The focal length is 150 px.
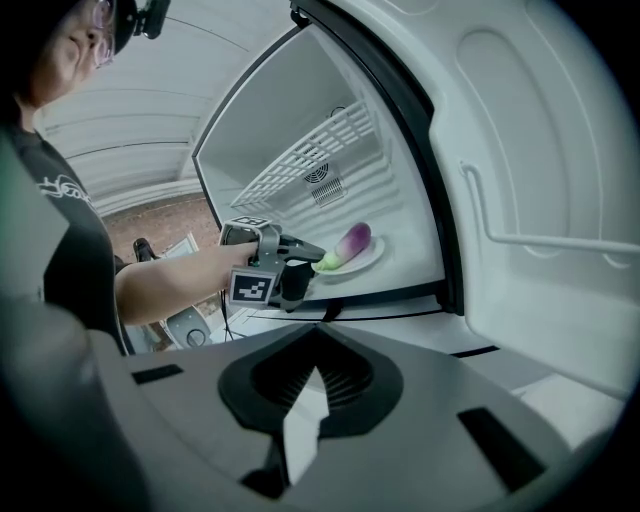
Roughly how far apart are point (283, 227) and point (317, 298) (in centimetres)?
28.7

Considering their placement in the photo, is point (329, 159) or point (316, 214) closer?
point (329, 159)

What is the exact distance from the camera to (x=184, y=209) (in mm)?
2162

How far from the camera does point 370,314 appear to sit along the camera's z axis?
23.9 cm

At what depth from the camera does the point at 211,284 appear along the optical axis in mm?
171

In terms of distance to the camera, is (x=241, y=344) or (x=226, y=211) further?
(x=226, y=211)

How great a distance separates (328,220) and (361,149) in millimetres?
206

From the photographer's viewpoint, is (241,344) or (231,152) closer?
(241,344)

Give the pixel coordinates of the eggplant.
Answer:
[351, 241]

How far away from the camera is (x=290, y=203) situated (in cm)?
45.8

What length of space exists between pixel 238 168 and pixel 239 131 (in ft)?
0.37

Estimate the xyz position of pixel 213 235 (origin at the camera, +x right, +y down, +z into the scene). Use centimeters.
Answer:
(-204.0, -34.8, 256.5)

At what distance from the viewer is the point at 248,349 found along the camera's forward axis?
6.6 centimetres

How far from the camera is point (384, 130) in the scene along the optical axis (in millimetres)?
154

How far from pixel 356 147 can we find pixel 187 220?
10.217ft

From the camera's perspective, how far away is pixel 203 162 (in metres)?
0.29

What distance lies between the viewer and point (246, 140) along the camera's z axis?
0.30 metres

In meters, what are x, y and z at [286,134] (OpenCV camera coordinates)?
(-0.089, -0.324, 0.345)
